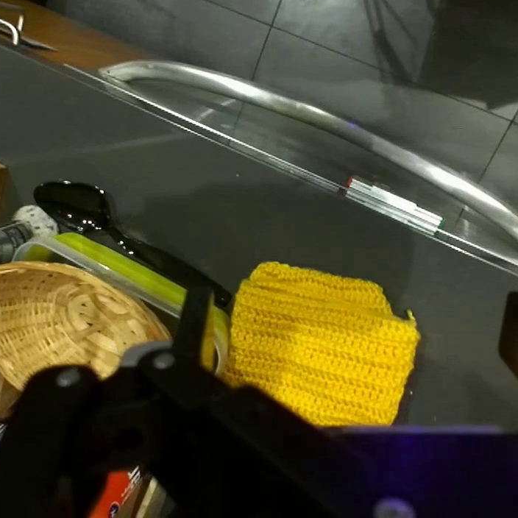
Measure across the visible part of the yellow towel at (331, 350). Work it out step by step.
Actual size ~ 17.0 cm
Endpoints: (231, 330), (411, 367)
Size in pixels = sqrt((411 - 231)**2 + (367 - 330)**2) = 184 px
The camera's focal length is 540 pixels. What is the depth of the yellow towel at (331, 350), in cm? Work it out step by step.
Depth = focal length * actual size / size in pixels = 540 * 17.0 / 184 = 49.9 cm
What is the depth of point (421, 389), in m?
0.530
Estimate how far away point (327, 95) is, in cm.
131.1
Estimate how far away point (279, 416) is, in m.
0.090
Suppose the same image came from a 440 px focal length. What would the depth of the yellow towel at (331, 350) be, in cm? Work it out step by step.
Depth = focal length * actual size / size in pixels = 440 * 17.0 / 184 = 40.7 cm
